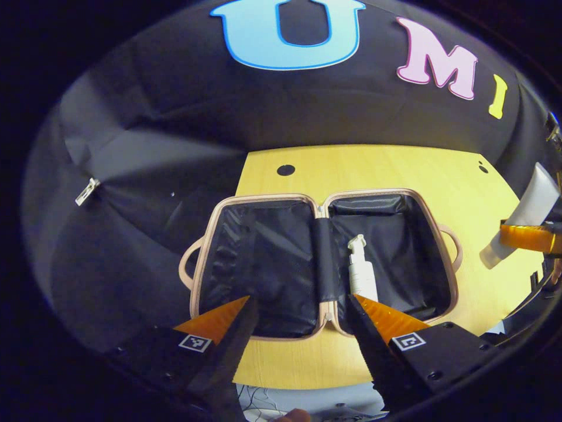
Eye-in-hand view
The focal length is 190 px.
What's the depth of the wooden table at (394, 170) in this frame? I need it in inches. Looks like 19.8 in.
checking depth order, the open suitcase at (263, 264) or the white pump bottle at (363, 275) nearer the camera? The white pump bottle is nearer the lens.
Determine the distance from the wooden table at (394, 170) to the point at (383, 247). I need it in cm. About 32.0 cm apart.
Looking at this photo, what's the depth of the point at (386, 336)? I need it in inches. Close to 2.6 in.
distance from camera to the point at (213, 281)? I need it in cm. 31.9 cm from the camera.
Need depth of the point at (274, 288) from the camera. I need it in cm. I'd say 29.5 cm.
